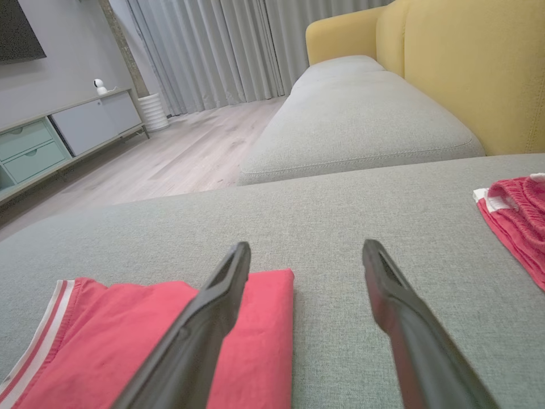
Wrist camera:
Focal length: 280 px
- the red garment @ (138, 346) distance to camera: 0.189 metres
- farther of the surface at (274, 296) and the surface at (406, 226): The surface at (406, 226)
- the surface at (490, 165) depth (from camera): 0.359 metres
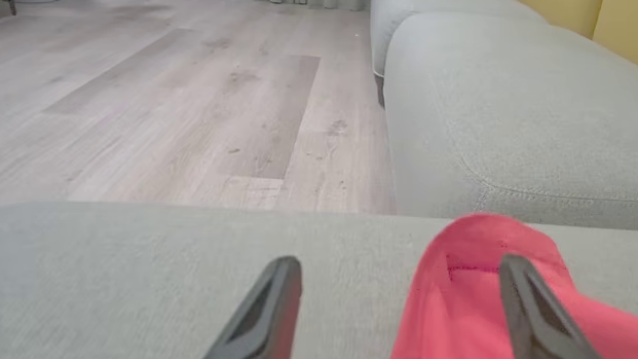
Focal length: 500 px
- the surface at (419, 134) distance to camera: 0.792 metres
- farther of the surface at (284, 46) and the surface at (568, 214): The surface at (284, 46)
- the surface at (209, 39) depth (from camera): 2.493 metres
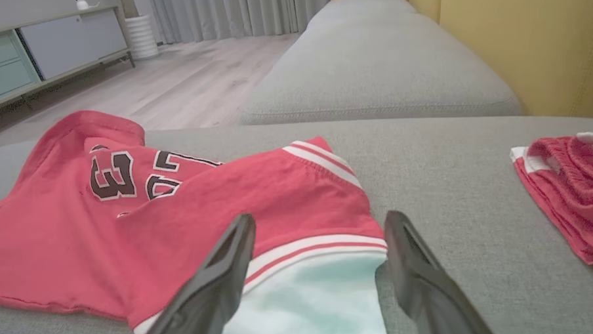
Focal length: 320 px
- the sleeve @ (309, 329) distance to camera: 0.174 metres
- farther of the surface at (188, 82) and the surface at (260, 330): The surface at (188, 82)
- the surface at (469, 6) depth (from camera): 0.993 metres
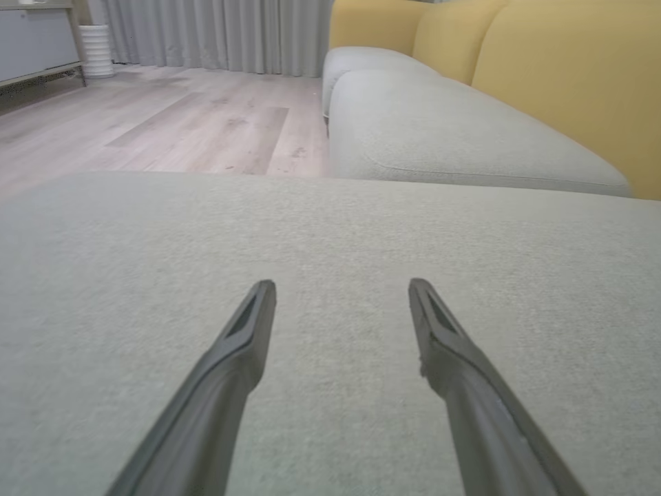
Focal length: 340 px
- the surface at (86, 272) distance to camera: 0.241 metres
- farther of the surface at (524, 205) and the surface at (133, 94): The surface at (133, 94)
- the surface at (121, 447) depth (from camera): 0.148 metres
